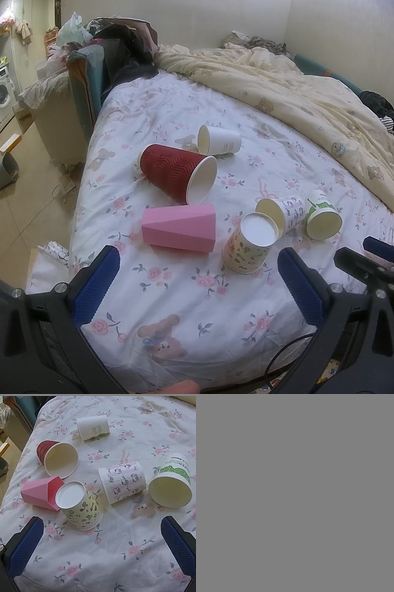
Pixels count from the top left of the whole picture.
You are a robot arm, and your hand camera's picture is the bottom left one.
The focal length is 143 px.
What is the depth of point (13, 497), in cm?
32.1
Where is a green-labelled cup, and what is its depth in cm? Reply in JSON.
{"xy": [173, 486], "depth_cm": 19.6}
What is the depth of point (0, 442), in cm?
206.6
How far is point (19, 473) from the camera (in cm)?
37.6
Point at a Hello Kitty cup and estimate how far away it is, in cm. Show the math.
Location: (123, 481)
Endpoints: (103, 487), (143, 473)
Size in the image = sqrt((143 - 103)^2 + (487 - 473)^2) = 42 px
True size ≈ 7.0 cm
Depth = focal length * true size / size in the image = 143 * 7.0 / 42 = 23.8 cm
